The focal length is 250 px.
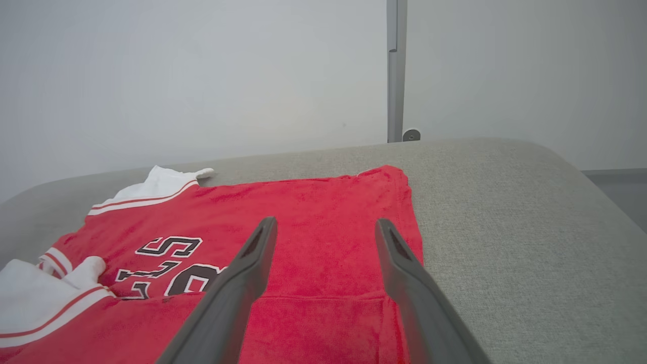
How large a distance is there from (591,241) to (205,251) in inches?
14.80

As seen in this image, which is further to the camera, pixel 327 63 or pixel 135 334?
pixel 327 63

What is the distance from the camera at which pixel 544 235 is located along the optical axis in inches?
9.02

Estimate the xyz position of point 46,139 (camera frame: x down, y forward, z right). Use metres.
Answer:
(-0.120, 0.674, -0.797)

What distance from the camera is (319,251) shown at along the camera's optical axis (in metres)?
0.25

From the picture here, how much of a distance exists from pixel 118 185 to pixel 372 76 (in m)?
0.55

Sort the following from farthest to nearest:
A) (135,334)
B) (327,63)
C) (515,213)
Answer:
1. (327,63)
2. (515,213)
3. (135,334)

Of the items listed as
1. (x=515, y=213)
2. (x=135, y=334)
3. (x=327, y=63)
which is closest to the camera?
(x=135, y=334)

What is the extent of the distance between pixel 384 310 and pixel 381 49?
500 millimetres

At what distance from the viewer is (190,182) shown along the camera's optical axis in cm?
36.3

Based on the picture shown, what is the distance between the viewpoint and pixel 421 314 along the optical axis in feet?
0.22

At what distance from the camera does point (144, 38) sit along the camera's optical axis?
52.2 centimetres

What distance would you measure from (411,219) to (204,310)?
0.24 meters

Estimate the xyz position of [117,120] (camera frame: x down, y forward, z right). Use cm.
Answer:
(-15.9, 63.3, -53.8)

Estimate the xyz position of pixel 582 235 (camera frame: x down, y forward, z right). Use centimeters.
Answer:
(5.2, 22.3, 24.5)

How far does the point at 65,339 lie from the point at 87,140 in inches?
27.31

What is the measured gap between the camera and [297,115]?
610 millimetres

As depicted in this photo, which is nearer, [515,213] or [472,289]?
[472,289]

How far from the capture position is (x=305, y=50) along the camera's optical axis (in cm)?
52.6

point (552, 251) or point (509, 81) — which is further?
point (509, 81)

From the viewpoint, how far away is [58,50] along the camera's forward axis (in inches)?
21.06

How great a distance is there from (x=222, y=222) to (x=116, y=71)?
0.55 meters

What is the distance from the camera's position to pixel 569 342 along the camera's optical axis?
16.0 centimetres
